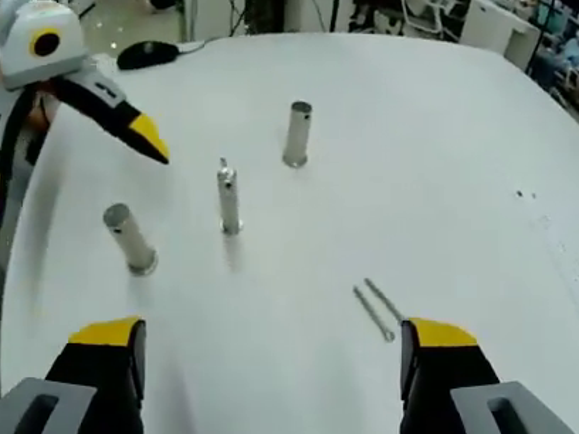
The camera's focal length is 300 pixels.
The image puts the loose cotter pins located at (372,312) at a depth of 21.6 cm.
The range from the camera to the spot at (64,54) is 16.1 cm.
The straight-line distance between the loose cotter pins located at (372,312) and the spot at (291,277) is 6.8 cm.
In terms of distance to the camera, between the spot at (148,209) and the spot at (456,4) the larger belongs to the spot at (456,4).
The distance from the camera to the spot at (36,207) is 23.5 cm.
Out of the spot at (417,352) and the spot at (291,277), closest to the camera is the spot at (417,352).
